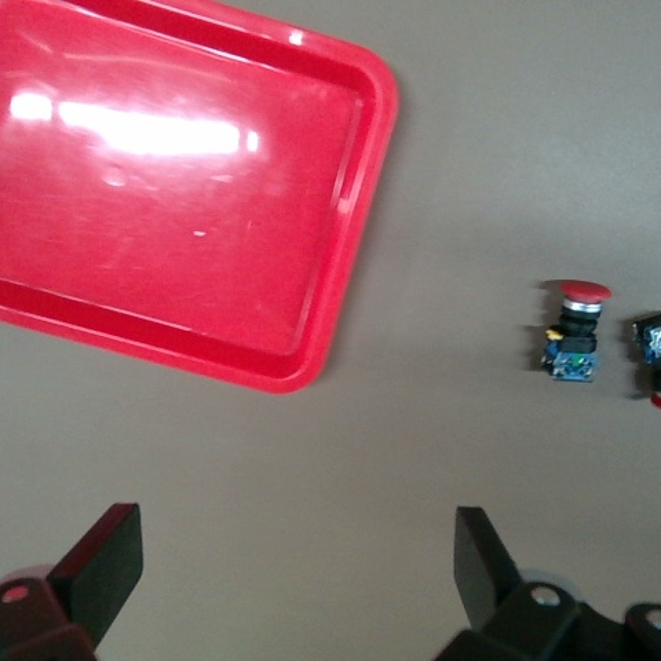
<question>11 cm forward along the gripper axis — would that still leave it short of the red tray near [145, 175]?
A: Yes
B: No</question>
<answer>A: Yes</answer>
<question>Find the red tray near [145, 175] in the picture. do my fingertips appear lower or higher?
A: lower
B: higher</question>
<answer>A: lower</answer>
